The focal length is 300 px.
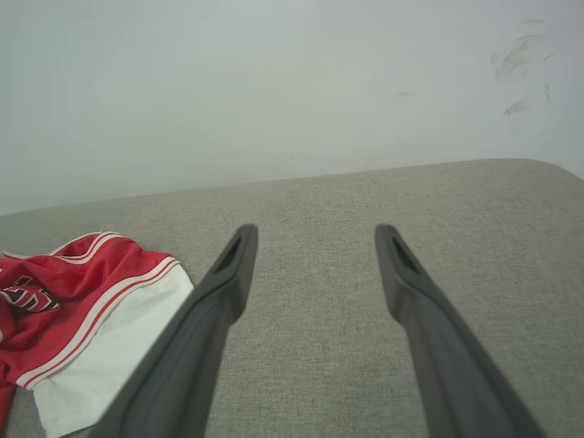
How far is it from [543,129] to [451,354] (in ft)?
2.22

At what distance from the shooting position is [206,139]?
611mm

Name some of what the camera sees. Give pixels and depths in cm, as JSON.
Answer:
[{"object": "garment", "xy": [47, 292], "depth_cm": 29.3}]

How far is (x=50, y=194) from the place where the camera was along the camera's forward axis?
0.73 m

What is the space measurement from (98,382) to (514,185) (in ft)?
1.57

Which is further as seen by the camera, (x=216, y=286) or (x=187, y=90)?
(x=187, y=90)

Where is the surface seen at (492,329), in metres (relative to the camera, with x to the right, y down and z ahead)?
(0.151, 0.084, 0.212)

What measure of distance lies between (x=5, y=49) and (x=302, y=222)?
25.98 inches

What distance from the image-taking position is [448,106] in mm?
525

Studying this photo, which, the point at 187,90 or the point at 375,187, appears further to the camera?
the point at 187,90

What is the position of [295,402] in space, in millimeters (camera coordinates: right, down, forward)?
(3, 124, 200)

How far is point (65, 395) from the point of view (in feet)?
0.76

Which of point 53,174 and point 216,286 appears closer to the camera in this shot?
point 216,286

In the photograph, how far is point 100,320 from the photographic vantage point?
274 mm

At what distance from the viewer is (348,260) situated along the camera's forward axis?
0.951 feet

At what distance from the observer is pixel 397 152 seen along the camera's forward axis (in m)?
0.59

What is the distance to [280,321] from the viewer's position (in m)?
0.25

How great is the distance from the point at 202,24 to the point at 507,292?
22.53 inches
